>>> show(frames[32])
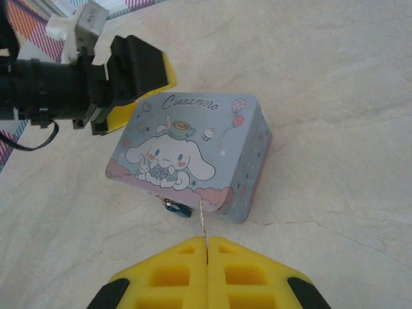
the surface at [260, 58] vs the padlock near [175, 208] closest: the padlock near [175, 208]
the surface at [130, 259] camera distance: 0.338 m
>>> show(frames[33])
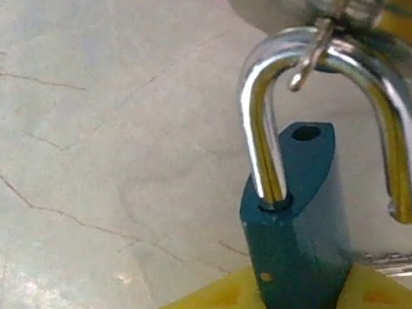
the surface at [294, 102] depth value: 0.099 m
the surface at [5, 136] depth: 0.109 m
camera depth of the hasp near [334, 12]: 0.056 m
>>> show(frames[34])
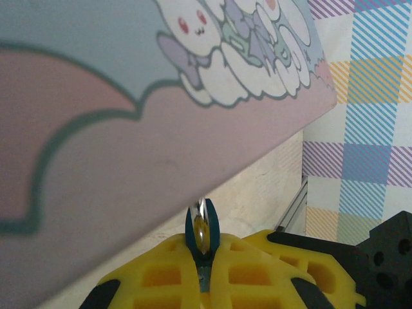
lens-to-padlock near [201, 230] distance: 0.082 m
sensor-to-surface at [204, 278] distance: 0.075 m
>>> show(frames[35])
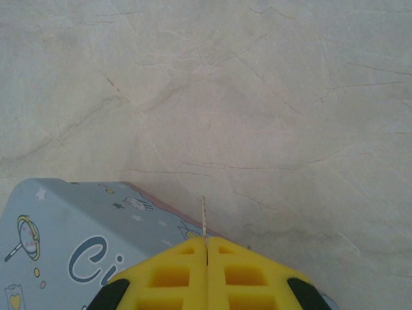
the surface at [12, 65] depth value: 0.246 m
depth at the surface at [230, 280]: 0.072 m
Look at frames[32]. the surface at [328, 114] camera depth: 0.297 m
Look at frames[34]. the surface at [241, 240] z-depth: 0.084 m
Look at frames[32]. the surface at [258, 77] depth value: 0.370 m
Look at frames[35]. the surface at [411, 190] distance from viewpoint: 0.134 m
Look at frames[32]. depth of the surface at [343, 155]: 0.271 m
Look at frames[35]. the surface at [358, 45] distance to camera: 0.149 m
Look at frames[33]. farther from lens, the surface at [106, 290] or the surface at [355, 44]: the surface at [106, 290]
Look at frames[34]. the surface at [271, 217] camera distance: 0.422 m
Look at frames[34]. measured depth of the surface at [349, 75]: 0.521 m
